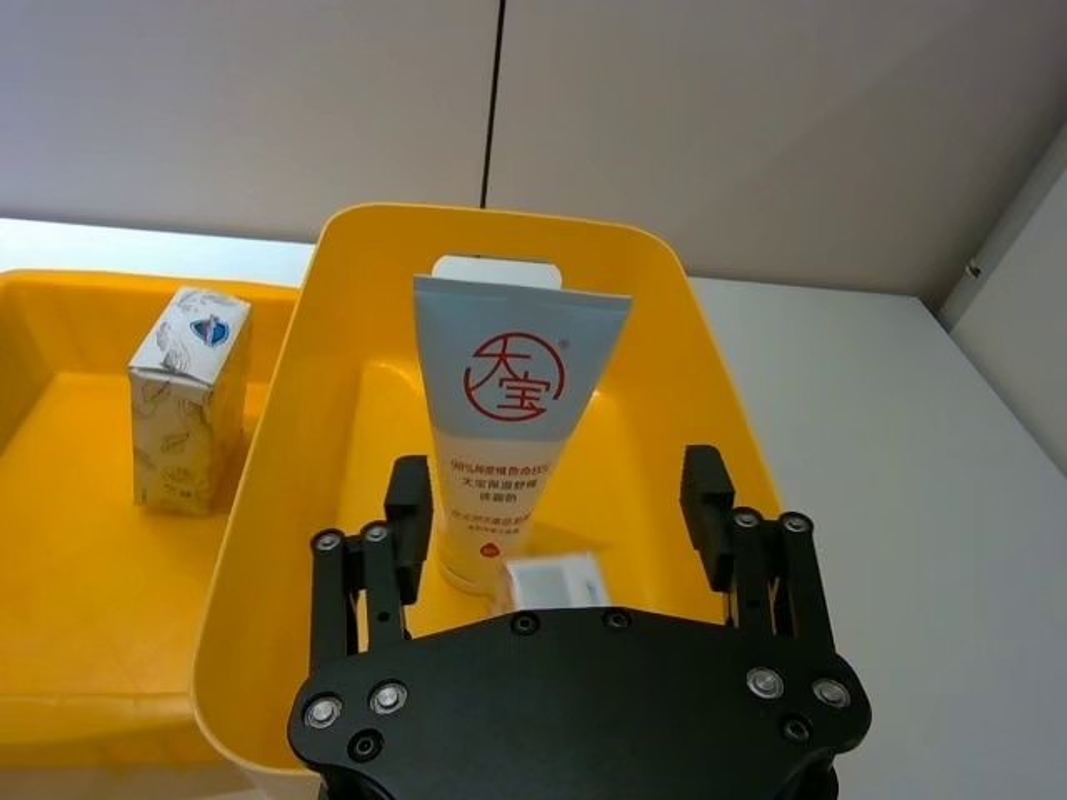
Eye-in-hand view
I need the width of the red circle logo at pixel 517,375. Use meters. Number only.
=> 0.034
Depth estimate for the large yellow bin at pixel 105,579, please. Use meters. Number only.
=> 0.302
